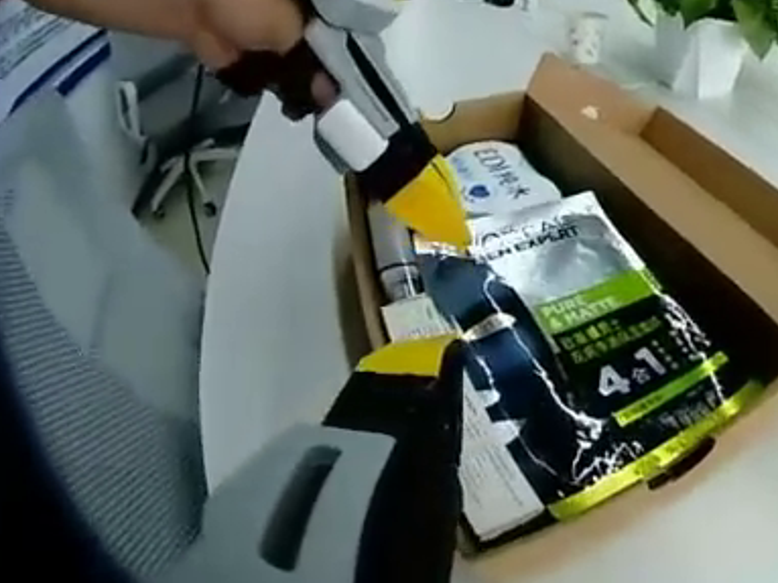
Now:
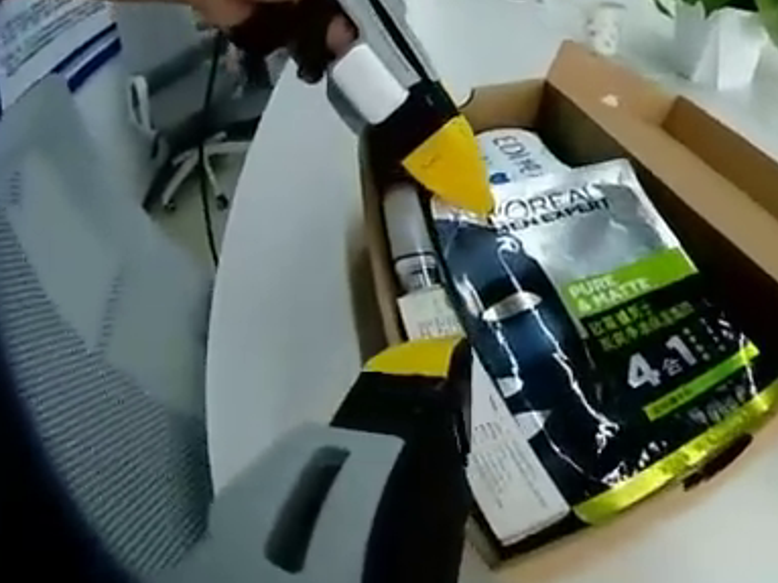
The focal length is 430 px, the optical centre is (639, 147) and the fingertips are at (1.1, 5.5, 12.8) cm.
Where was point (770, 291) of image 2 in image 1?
[741, 302]
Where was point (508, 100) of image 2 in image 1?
[490, 113]
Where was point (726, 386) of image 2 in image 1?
[696, 392]
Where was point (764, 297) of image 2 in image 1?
[735, 307]
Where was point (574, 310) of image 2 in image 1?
[546, 328]
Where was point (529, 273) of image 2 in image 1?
[504, 297]
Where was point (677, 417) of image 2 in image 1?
[648, 422]
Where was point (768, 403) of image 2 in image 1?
[737, 407]
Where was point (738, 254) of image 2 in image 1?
[710, 267]
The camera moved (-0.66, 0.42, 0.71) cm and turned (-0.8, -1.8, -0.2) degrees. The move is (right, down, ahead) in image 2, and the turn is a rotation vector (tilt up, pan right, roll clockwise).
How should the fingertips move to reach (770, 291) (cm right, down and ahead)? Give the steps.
In image 1: (741, 302)
Lens distortion: too large to triangulate
Depth ≈ 17.9 cm
Right of the camera ≈ 5.9 cm
Down from the camera ≈ 6.5 cm
From the fingertips = (right, down, depth) - fingertips = (5.9, 6.5, 17.9) - (1.1, 5.5, 12.8) = (4.8, 1.0, 5.1) cm
Would the fingertips close on that exact spot? no
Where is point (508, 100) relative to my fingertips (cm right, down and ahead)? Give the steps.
In image 1: (490, 113)
Lens distortion: small
Corrected for the turn = (490, 113) rotated by (0.8, 1.8, 0.2) degrees = (505, 107)
Parallax in y = 107 - 100 = 7 px, too small to triangulate
Depth ≈ 32.6 cm
Right of the camera ≈ -10.3 cm
Down from the camera ≈ -3.7 cm
From the fingertips = (right, down, depth) - fingertips = (-10.3, -3.7, 32.6) - (1.1, 5.5, 12.8) = (-11.4, -9.2, 19.8) cm
Would the fingertips close on that exact spot? no
